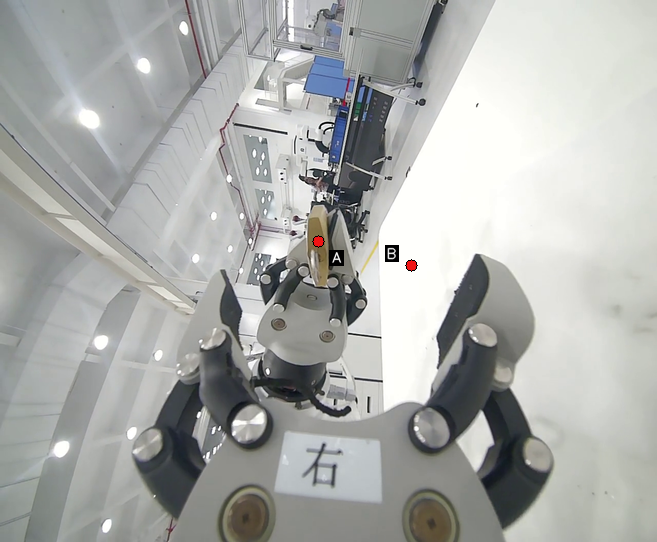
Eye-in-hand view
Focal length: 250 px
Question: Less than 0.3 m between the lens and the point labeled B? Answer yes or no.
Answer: no

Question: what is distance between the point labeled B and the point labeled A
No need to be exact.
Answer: 0.3 m

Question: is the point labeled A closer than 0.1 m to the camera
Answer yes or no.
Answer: no

